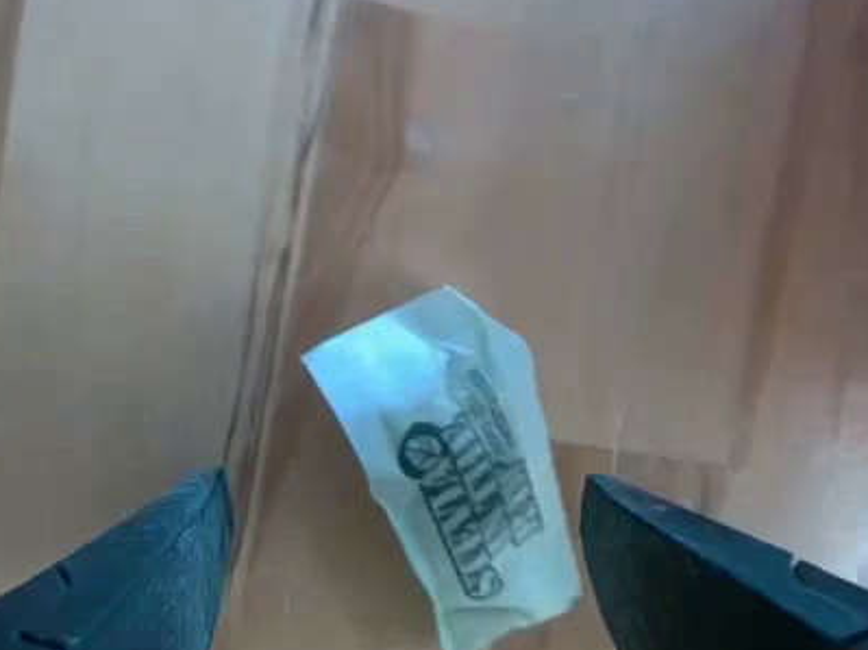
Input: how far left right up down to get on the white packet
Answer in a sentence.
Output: You'd go 0.6 cm right and 0.2 cm up.
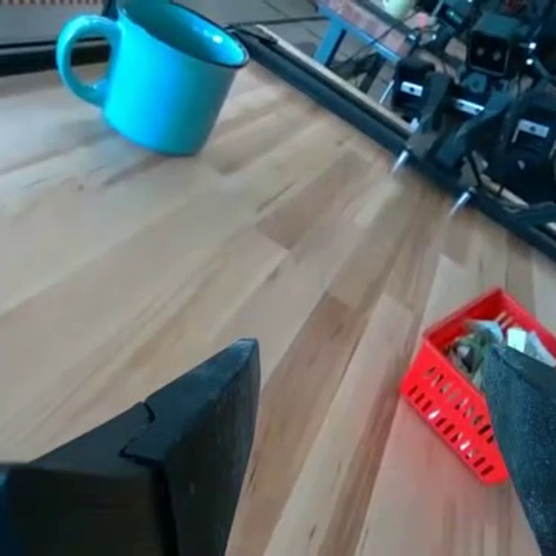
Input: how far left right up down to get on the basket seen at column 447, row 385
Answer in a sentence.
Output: You'd go 6.5 cm right and 12.5 cm down.
